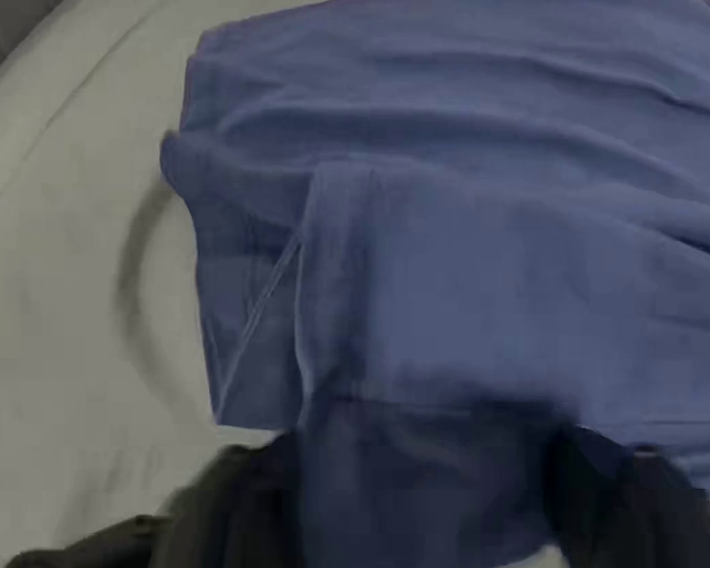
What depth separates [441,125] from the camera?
7.01 inches

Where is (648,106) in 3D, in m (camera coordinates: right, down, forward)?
(0.166, -0.106, 0.166)

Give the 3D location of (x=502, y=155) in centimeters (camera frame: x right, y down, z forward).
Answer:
(6.9, -6.2, 17.2)

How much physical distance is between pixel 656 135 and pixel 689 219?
58 millimetres

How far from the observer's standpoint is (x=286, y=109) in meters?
0.200

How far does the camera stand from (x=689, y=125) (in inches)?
6.17

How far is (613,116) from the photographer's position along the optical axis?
0.554 ft

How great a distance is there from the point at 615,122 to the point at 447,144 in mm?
97

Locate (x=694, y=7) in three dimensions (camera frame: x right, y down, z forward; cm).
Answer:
(24.7, -21.8, 16.5)

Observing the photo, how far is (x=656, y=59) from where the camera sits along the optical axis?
0.166 m

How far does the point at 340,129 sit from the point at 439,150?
53 mm

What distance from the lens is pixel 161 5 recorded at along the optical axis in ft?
1.001

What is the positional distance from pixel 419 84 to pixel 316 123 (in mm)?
61

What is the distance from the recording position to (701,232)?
136 mm

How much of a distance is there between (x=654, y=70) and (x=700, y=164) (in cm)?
7.1

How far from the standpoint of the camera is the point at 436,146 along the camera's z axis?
181mm

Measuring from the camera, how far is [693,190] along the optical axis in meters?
0.144
